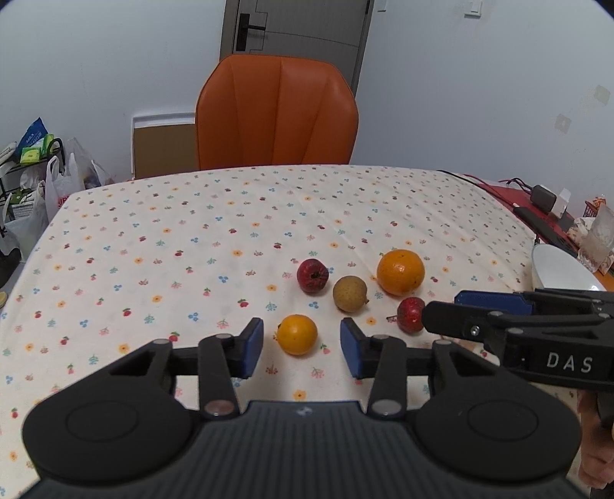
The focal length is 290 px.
[INFO] width of the brown fruit at pixel (x=350, y=294): 2.5 cm
[INFO] the dark red fruit at pixel (x=313, y=275) - width: 2.5 cm
[INFO] further back: the small orange fruit at pixel (x=296, y=334) or the orange chair: the orange chair
